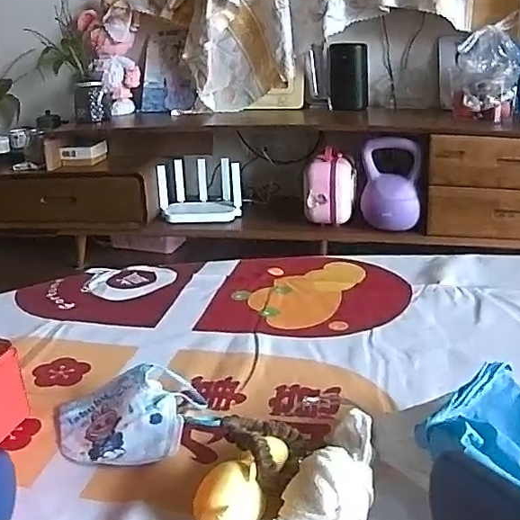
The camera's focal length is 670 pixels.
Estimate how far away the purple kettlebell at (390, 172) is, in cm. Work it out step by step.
Actual size ≈ 26.7 cm
Opposite edges: (390, 137), (390, 230)
Size in pixels = 230 - 137 = 93 px
Distance from the camera = focal length · actual size / size in pixels = 670 · 26.7 / 93 = 192.4 cm
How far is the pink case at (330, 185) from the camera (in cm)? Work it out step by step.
Actual size ≈ 22.6 cm
Opposite edges: (330, 147), (330, 225)
Size in pixels = 225 - 147 = 78 px
Distance from the camera = focal length · actual size / size in pixels = 670 · 22.6 / 78 = 194.1 cm
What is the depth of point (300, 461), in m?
0.406
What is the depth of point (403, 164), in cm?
184.0
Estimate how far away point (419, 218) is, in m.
1.860
